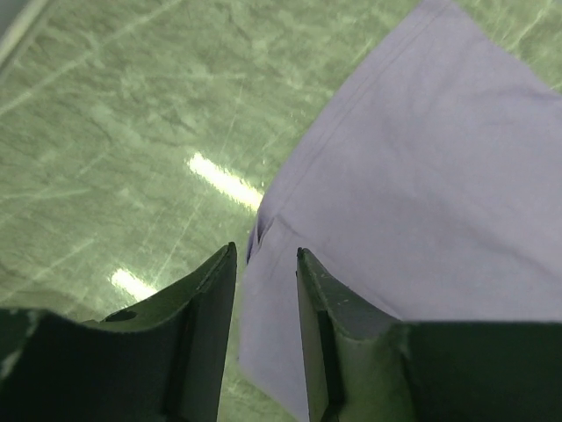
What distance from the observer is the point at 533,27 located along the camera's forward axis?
29.6 cm

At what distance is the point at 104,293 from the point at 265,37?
245 millimetres

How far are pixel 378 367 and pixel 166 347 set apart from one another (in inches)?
1.48

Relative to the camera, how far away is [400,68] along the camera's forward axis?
28.8 centimetres

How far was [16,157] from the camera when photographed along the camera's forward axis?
27.0cm

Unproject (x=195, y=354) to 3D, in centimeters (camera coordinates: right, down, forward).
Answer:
(-2.0, 3.4, 8.1)

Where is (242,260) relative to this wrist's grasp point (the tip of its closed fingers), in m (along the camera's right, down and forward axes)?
(-0.024, 0.020, 0.127)

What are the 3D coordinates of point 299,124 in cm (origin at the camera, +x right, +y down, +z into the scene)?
(1.6, -7.3, 28.2)

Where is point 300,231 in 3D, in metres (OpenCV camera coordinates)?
(0.017, 0.015, 0.279)

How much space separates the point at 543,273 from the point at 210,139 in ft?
0.99

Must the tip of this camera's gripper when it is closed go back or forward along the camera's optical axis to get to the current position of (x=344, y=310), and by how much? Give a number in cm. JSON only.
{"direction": "back", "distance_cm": 6.6}

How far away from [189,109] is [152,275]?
0.14 m

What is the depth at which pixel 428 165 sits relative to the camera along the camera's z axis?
286mm

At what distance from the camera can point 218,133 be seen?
279mm

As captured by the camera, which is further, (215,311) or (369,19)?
(369,19)

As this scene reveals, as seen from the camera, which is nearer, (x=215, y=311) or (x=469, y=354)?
(x=469, y=354)

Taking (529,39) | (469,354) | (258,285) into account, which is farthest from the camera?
(529,39)

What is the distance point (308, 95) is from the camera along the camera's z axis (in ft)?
0.93

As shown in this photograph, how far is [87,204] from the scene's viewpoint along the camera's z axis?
10.68 inches

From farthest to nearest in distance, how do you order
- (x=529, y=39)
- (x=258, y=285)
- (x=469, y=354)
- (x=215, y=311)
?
(x=529, y=39)
(x=258, y=285)
(x=215, y=311)
(x=469, y=354)

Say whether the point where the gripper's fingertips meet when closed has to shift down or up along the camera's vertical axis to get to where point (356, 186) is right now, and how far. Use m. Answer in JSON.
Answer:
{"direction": "up", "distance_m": 0.039}

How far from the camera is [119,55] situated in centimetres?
27.7

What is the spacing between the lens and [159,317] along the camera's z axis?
0.07 metres

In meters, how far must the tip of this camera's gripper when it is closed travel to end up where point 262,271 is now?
0.13

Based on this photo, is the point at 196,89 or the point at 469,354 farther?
the point at 196,89

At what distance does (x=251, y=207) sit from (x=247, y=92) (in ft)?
0.31

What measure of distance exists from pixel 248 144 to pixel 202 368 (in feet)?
0.70
